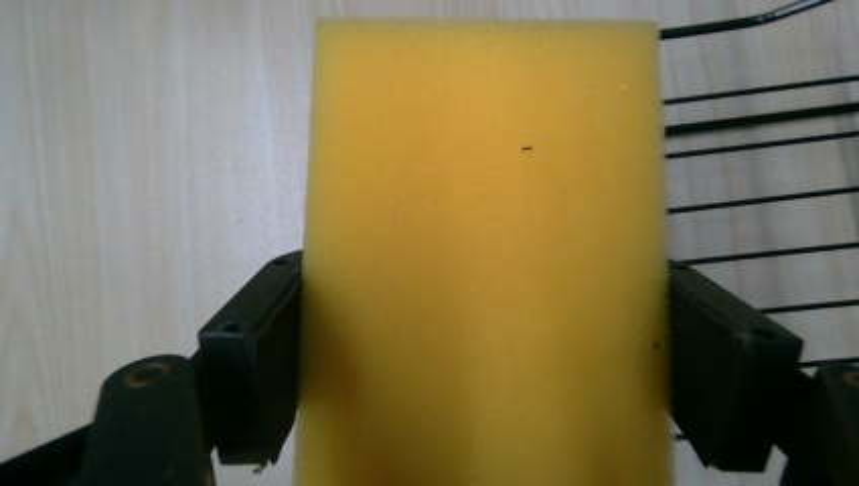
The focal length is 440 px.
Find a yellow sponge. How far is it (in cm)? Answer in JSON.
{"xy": [485, 379], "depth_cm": 7.9}
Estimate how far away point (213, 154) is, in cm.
19.0
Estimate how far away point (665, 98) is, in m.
0.176
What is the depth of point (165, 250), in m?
0.188
